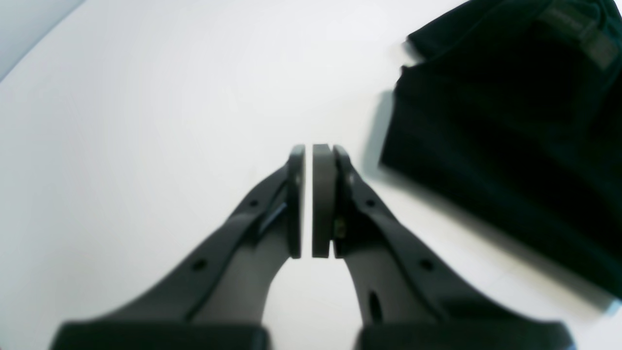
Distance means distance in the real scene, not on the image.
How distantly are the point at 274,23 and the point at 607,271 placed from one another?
355 mm

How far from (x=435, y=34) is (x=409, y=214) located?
166mm

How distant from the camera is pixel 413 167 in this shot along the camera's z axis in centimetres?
21.4

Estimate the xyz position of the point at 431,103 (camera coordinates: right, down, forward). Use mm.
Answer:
(98, -64, 225)

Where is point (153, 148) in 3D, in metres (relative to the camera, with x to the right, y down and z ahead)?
(-0.177, -0.032, 0.285)

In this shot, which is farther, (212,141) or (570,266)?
(212,141)

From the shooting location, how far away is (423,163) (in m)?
0.212

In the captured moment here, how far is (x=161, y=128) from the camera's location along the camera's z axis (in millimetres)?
290

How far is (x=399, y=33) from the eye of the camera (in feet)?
0.836

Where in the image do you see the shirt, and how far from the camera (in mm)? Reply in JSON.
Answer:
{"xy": [509, 126], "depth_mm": 202}

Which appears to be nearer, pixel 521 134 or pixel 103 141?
pixel 521 134

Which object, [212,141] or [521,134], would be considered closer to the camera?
[521,134]

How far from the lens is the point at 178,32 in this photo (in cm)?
32.4

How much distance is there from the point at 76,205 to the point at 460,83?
40.7 centimetres

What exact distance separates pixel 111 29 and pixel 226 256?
454 mm

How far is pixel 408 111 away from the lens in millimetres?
227

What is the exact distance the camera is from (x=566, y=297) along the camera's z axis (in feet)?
0.584

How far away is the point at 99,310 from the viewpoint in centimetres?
25.0
